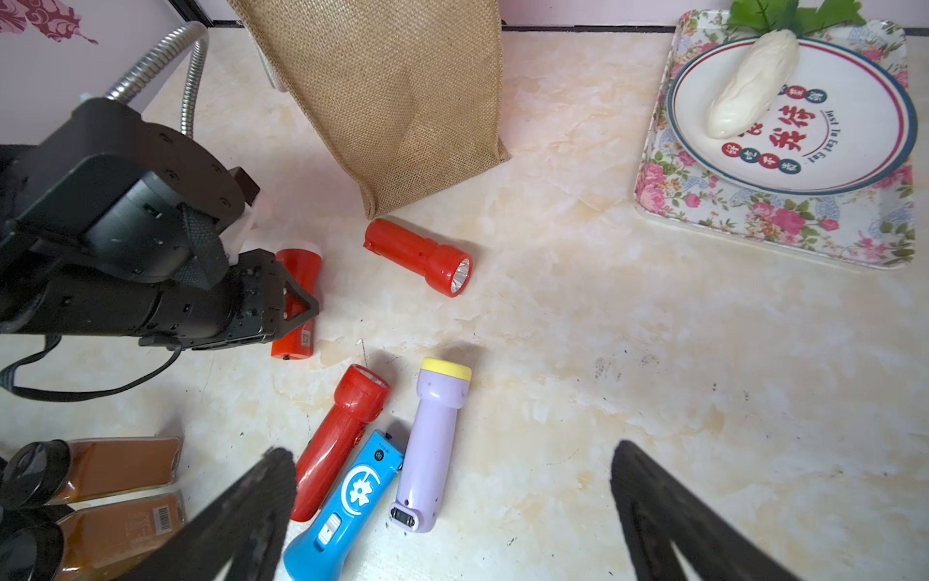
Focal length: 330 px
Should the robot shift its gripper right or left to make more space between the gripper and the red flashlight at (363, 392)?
right
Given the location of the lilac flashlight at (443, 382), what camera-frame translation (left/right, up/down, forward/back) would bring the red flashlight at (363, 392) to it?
70 millimeters to the right, then 12 millimeters up, then 12 millimeters back
